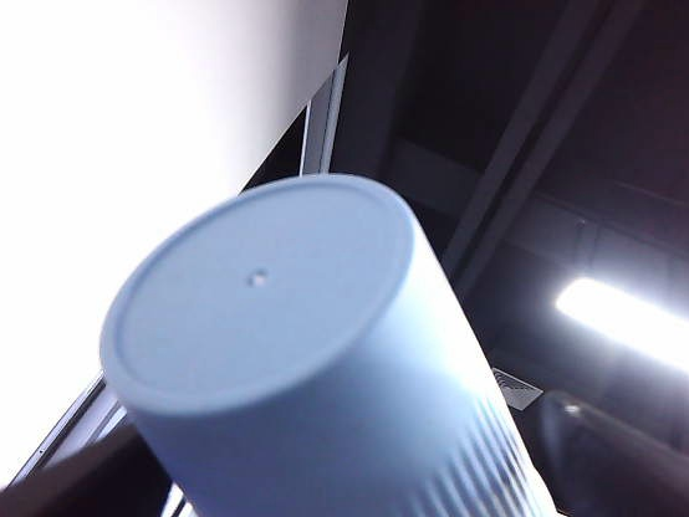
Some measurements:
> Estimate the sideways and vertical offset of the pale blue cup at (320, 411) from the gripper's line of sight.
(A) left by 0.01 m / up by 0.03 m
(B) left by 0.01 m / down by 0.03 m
(A)
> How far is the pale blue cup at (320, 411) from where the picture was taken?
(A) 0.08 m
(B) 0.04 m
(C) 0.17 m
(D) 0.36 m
(A)
